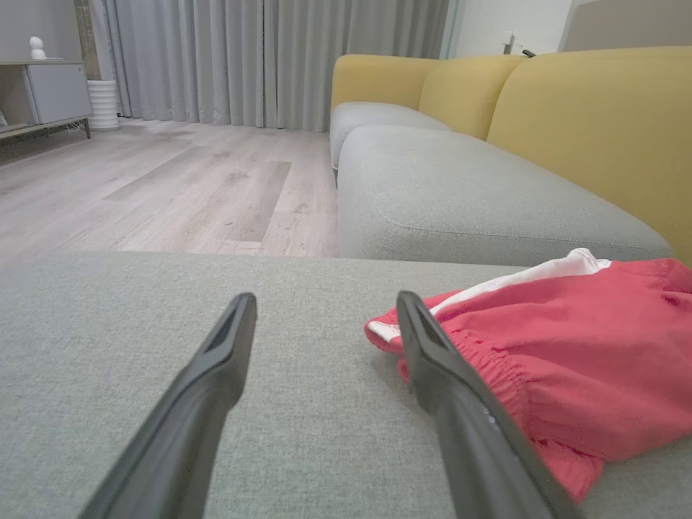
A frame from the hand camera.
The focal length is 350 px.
If I'm looking through this camera, how far away is the point at (209, 94)?
[A] 324.6 cm [B] 653.1 cm
Answer:
A
Which is the more faraway one, the yellow backrest at (619, 130) or the point at (264, 249)?
[A] the point at (264, 249) [B] the yellow backrest at (619, 130)
Answer:
A
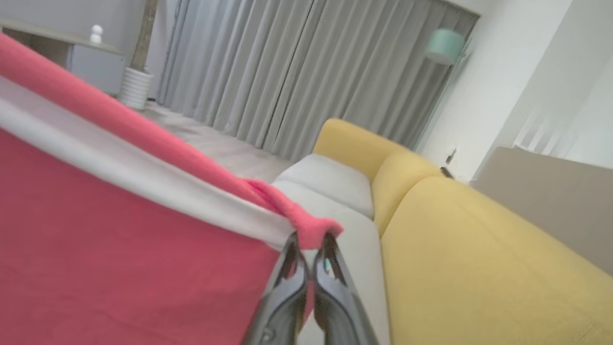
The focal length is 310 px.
If I'm looking through this camera, how far away is the point at (23, 1)?
[A] 48.6 cm [B] 129.5 cm [C] 79.3 cm [D] 211.5 cm
Answer:
D
Which is the more faraway one, the yellow-backed sofa at (503, 309) or the point at (390, 168)?
[A] the yellow-backed sofa at (503, 309) [B] the point at (390, 168)
Answer:
B
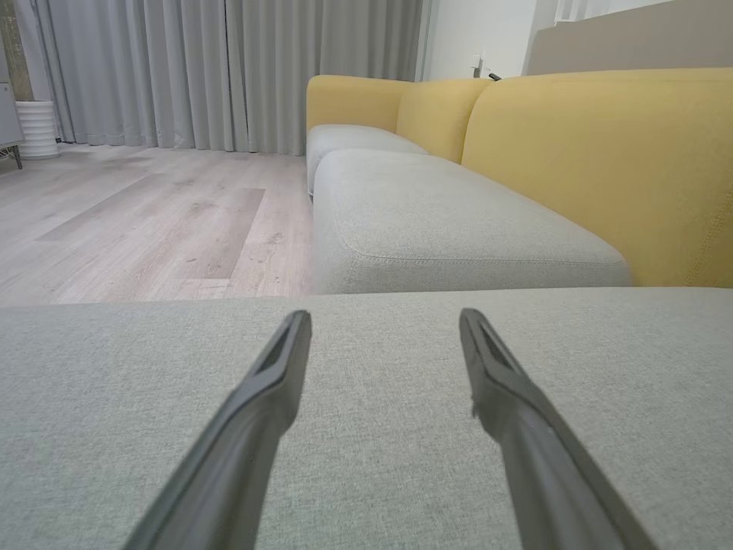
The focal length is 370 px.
If I'm looking through this camera, how far away is the point at (660, 470)?
[A] 8.8 cm [B] 18.6 cm [C] 39.4 cm
Answer:
B
Which is the more faraway one, the yellow backrest at (657, 168) or the point at (363, 325)?
[A] the point at (363, 325) [B] the yellow backrest at (657, 168)
Answer:
B
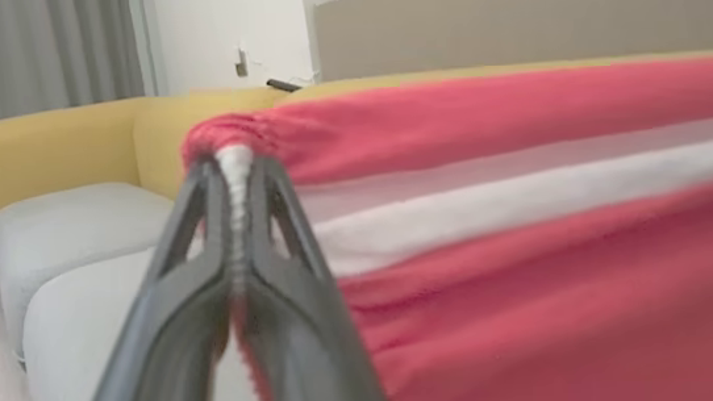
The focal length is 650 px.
If I'm looking through this camera, how far away is the point at (91, 301)?
[A] 113.8 cm [B] 75.4 cm
Answer:
A
Which is the more faraway one, the point at (326, 44) or the point at (38, 8)?
[A] the point at (326, 44) [B] the point at (38, 8)
Answer:
B
